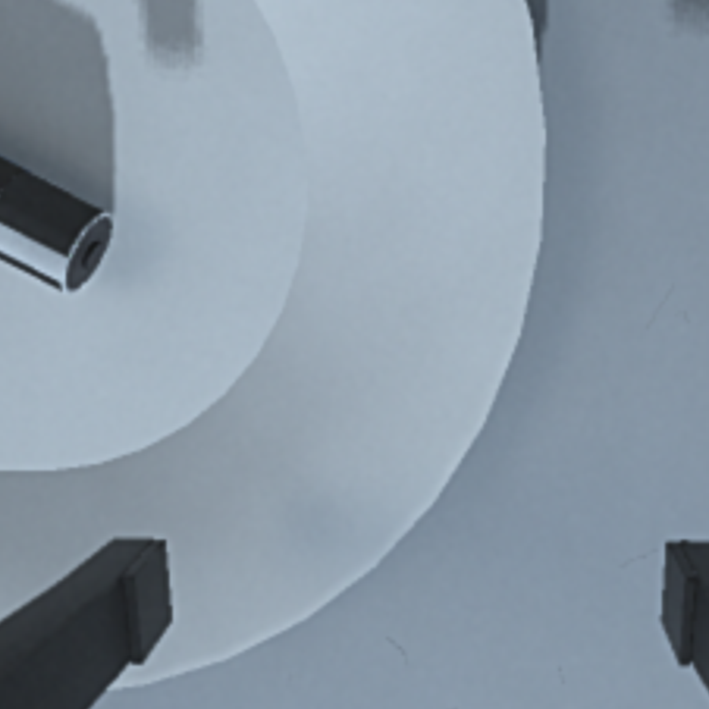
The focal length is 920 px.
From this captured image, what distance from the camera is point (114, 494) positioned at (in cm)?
21.3

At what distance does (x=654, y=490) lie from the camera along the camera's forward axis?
204 millimetres

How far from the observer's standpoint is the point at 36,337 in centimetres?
21.2

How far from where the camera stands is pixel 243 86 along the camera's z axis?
197 mm

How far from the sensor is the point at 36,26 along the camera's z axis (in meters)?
0.200
